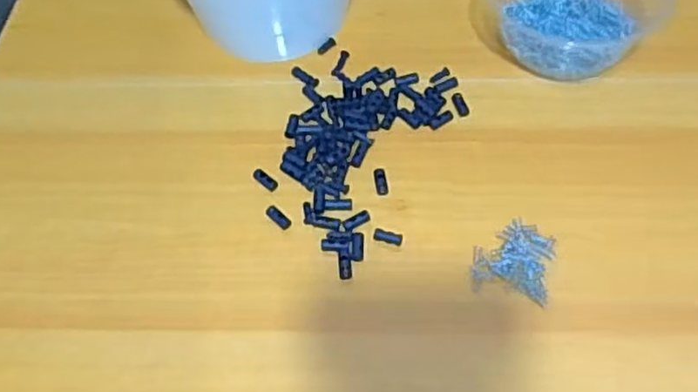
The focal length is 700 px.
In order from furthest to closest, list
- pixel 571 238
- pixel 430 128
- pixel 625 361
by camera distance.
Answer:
pixel 430 128 → pixel 571 238 → pixel 625 361

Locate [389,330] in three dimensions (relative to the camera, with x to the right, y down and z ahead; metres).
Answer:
(0.025, 0.081, 0.421)

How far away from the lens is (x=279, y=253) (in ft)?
1.489

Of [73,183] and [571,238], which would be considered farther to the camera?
[73,183]

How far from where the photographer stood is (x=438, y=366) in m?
0.407

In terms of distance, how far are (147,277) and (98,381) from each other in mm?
69

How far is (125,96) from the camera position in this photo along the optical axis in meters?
0.543

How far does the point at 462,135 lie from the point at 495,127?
0.024 meters

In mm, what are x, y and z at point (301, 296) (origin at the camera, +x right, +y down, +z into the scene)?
(-29, 62, 435)

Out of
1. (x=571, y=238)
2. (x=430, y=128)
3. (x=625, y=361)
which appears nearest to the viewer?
(x=625, y=361)

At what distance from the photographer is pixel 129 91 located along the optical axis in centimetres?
54.5

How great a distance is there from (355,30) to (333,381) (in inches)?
11.22

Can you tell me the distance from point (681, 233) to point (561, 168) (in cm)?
8.6

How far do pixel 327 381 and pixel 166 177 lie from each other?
190 mm

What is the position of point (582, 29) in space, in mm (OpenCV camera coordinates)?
(181, -129, 529)

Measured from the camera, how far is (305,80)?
529mm

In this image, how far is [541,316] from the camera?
41.5 cm

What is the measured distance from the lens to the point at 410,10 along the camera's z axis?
0.571 metres

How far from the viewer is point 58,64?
567 mm

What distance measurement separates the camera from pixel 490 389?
1.298 ft

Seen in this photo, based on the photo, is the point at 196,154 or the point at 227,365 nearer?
the point at 227,365

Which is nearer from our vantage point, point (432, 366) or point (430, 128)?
point (432, 366)
